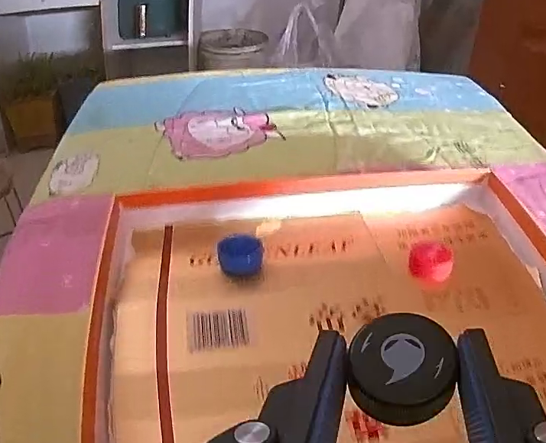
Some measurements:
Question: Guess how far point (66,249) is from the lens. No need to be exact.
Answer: 33 cm from the camera.

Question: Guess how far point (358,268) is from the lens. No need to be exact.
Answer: 31 cm from the camera.

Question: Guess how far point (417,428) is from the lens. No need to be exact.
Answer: 22 cm from the camera.

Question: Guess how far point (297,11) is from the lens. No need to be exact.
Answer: 124 cm from the camera.

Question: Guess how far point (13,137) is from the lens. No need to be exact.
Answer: 171 cm from the camera.

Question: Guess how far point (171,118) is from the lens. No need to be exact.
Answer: 50 cm from the camera.

